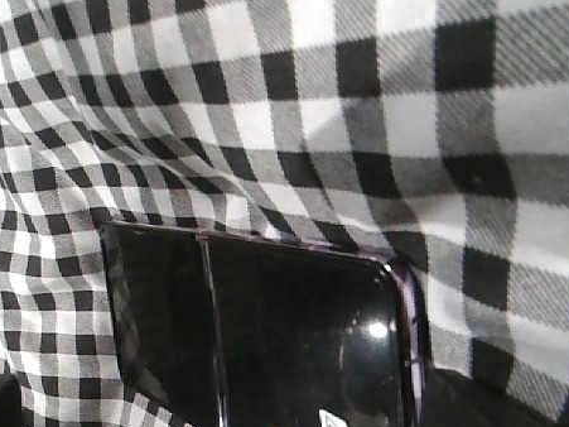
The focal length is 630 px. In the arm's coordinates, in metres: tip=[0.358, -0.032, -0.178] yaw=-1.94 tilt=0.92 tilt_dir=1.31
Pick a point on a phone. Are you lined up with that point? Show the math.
Phone: pixel (261, 383)
Going straight down, the gripper lands at: (355, 355)
Error right in the picture ≈ -0.032 m
Error up in the picture ≈ -0.028 m
Picture right, in the arm's axes = (cos(yaw), sin(yaw)) = (cos(-1.94), sin(-1.94)) = (-0.361, -0.933)
Picture up, in the arm's axes = (-sin(yaw), cos(yaw)) = (0.933, -0.361)
Move = error right × picture right + error up × picture up = -0.032 × (-0.361, -0.933) + (-0.028) × (0.933, -0.361) = (-0.015, 0.040) m
New position = tip + move = (0.358, -0.032) + (-0.015, 0.040) = (0.343, 0.008) m
Distance to move = √((-0.015)² + 0.040²) = 0.043 m
Lined up (within 0.02 m)? 0.043 ≥ 0.02, so no
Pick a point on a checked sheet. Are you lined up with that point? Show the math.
Checked sheet: pixel (324, 105)
Going straight down, the gripper lands at: (355, 355)
Error right in the picture ≈ -0.005 m
Error up in the picture ≈ 0.056 m
Picture right, in the arm's axes = (cos(yaw), sin(yaw)) = (cos(-1.94), sin(-1.94)) = (-0.361, -0.933)
Picture up, in the arm's axes = (-sin(yaw), cos(yaw)) = (0.933, -0.361)
Move = error right × picture right + error up × picture up = -0.005 × (-0.361, -0.933) + 0.056 × (0.933, -0.361) = (0.054, -0.016) m
New position = tip + move = (0.358, -0.032) + (0.054, -0.016) = (0.412, -0.048) m
Distance to move = √(0.054² + (-0.016)²) = 0.056 m
Lined up (within 0.02 m)? 0.056 ≥ 0.02, so no
